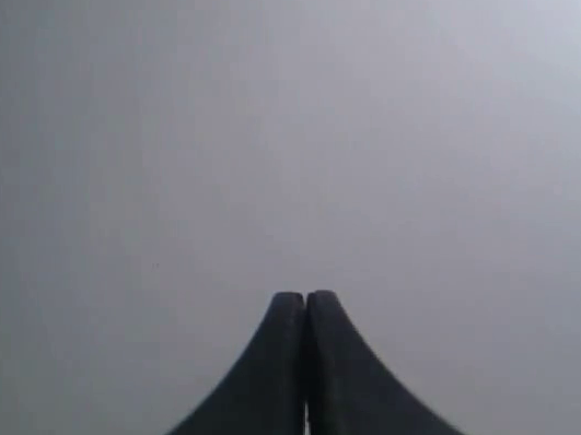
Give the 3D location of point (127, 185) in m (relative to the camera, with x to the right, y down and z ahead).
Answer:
(-0.126, -0.025, 0.419)

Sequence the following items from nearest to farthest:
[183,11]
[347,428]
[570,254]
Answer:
[347,428], [570,254], [183,11]

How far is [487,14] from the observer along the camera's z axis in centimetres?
37.1

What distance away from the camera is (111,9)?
419 mm

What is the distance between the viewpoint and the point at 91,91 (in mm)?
423

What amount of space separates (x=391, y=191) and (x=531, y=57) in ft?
0.437

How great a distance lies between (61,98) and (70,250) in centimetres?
12.0

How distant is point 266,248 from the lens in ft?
1.316

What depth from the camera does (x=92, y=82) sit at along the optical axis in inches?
16.63

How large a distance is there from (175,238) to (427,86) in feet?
0.713

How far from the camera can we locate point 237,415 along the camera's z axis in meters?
0.073

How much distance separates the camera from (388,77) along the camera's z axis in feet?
1.257

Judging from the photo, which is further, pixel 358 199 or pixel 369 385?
pixel 358 199

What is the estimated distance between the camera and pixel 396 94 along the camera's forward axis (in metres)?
0.382

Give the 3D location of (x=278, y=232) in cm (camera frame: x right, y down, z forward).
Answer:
(-0.9, 1.1, 39.9)

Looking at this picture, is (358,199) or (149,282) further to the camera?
(149,282)

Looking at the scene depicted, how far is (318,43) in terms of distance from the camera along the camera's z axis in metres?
0.391

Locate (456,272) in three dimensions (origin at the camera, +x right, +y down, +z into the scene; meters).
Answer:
(0.116, 0.038, 0.378)

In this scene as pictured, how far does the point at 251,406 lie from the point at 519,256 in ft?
1.102

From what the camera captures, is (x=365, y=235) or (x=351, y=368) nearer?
(x=351, y=368)

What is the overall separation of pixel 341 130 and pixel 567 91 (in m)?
0.155

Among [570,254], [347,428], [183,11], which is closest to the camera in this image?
[347,428]

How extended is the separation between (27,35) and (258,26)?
0.622 feet
